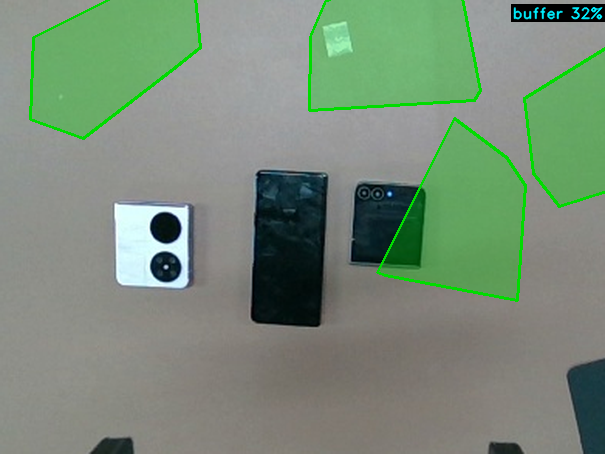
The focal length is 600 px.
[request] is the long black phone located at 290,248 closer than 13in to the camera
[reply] No
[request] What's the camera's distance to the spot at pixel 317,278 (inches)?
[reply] 24.0
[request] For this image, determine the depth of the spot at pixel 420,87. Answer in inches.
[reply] 22.7
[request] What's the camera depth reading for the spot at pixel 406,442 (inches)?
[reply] 25.0
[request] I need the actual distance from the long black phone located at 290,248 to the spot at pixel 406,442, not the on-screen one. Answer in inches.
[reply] 9.6
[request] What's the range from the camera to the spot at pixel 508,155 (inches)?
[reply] 22.8
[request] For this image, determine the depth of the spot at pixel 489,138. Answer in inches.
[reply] 22.8
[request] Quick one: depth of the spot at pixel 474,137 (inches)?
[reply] 22.8
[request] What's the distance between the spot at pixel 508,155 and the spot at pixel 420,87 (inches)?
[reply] 4.3
